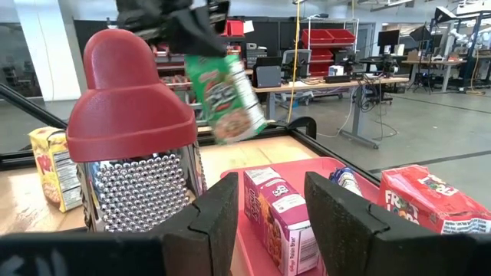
**Question:** What planar move lines the claw up with the red-topped grater located at (131, 146), no forward motion? Reply in plain English.
**Answer:** The offset is 0.078 m left and 0.001 m up.

**Question:** What's the depth of the red-topped grater located at (131, 146) in this frame? Reply in plain English.
**Answer:** Looks like 0.144 m.

**Question:** Is the gripper pointing at the green cereal box located at (229, 96) tightly enough, meaning within 0.01 m?
**Answer:** Nope.

**Question:** From the camera, how far is the green cereal box located at (229, 96)? Reply in plain English.
**Answer:** I'd say 0.333 m.

